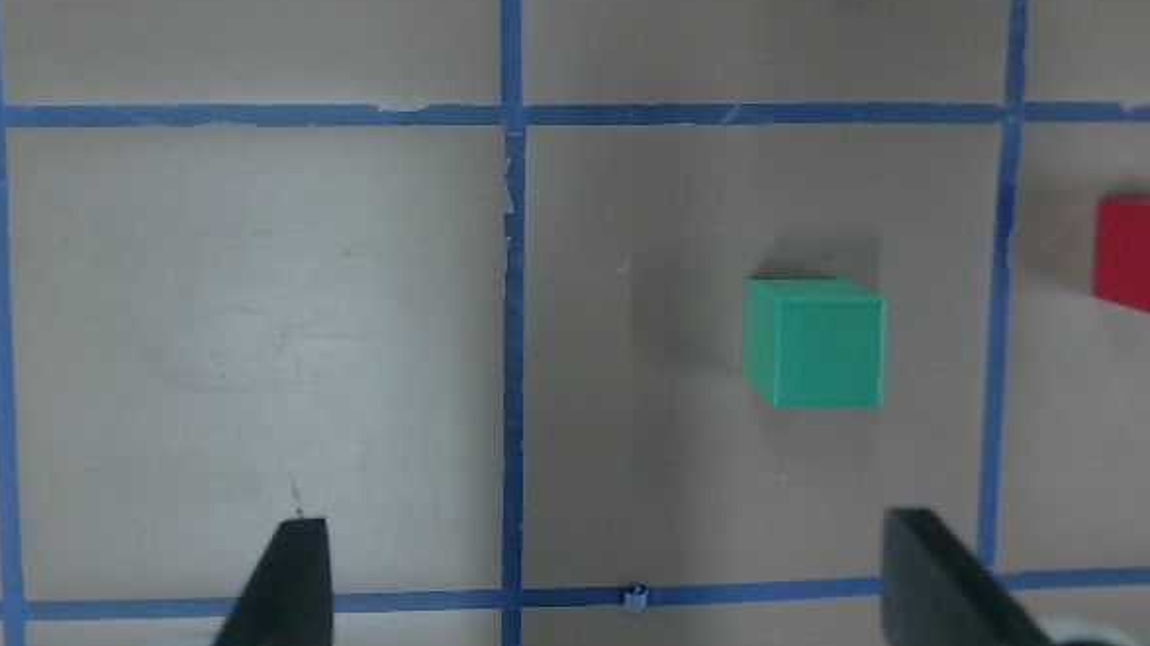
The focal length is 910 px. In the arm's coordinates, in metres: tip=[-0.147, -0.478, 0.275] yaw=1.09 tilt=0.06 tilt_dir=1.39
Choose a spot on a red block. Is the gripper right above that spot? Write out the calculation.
Red block: pixel (1121, 255)
Going straight down, the gripper lands at: (521, 277)
Gap right in the image ≈ 0.286 m
Gap up in the image ≈ 0.010 m
Image right, in the arm's axes = (cos(yaw), sin(yaw)) = (cos(1.09), sin(1.09)) = (0.462, 0.887)
Image up, in the arm's axes = (-sin(yaw), cos(yaw)) = (-0.887, 0.462)
Move = gap right · image right + gap up · image up = 0.286 · (0.462, 0.887) + 0.010 · (-0.887, 0.462) = (0.123, 0.258) m
Goal = tip + move = (-0.147, -0.478) + (0.123, 0.258) = (-0.024, -0.220) m
Length of the move = √(0.123² + 0.258²) = 0.286 m
Lined up (within 0.02 m)? 0.286 ≥ 0.02, so no
